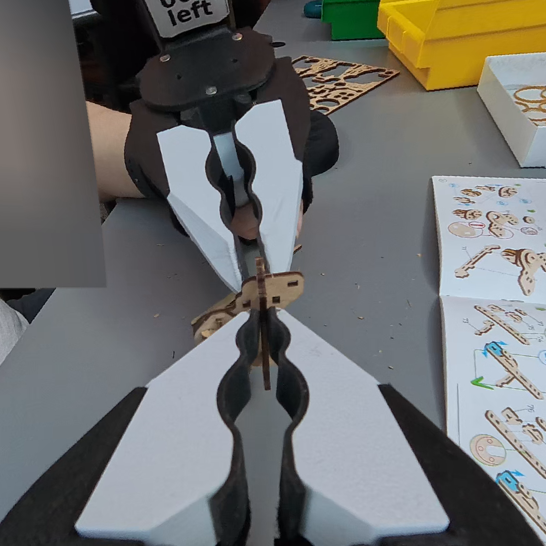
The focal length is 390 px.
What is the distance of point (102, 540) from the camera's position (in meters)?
0.055

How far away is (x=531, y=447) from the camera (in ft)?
0.536

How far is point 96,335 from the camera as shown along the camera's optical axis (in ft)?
0.797

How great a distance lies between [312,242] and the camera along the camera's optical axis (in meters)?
0.301

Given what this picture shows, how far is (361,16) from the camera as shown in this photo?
72.5 cm

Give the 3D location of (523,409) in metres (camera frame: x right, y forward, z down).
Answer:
(0.120, 0.177, 0.067)

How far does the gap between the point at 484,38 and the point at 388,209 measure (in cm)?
27.9

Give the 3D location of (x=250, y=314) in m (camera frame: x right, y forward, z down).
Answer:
(-0.008, 0.127, 0.015)

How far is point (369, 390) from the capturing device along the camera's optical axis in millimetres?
91

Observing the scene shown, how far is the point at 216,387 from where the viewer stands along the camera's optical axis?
9.1 cm

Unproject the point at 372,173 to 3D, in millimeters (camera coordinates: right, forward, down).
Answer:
(89, 372, -82)

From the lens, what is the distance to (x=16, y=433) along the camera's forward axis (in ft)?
0.625

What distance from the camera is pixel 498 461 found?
0.160 meters
